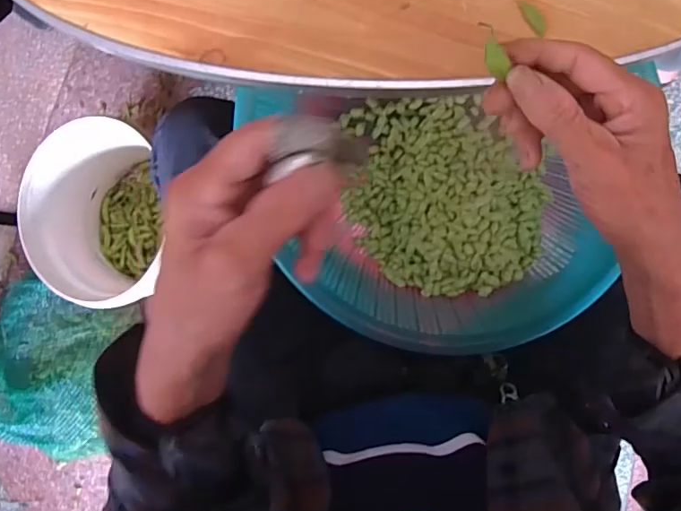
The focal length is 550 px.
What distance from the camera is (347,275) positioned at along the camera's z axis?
56.5 cm

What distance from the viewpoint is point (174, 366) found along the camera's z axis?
10.75 inches

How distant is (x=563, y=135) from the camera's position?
0.251 m

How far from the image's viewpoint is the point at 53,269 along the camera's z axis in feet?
2.747

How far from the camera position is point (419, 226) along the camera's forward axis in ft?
1.931

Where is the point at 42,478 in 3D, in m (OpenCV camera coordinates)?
(-0.783, 0.580, 1.179)

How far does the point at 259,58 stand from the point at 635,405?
1.083ft

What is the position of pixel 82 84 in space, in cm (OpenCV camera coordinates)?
(-60.9, -36.3, 112.4)

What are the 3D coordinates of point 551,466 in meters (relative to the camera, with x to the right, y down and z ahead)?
(0.126, 0.138, 0.312)

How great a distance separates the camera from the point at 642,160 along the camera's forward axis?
0.239 m

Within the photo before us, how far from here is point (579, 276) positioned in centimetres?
54.3

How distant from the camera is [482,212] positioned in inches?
22.55

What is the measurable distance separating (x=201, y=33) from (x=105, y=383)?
0.763ft

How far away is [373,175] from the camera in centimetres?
61.6

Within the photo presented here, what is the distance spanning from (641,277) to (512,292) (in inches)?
11.75
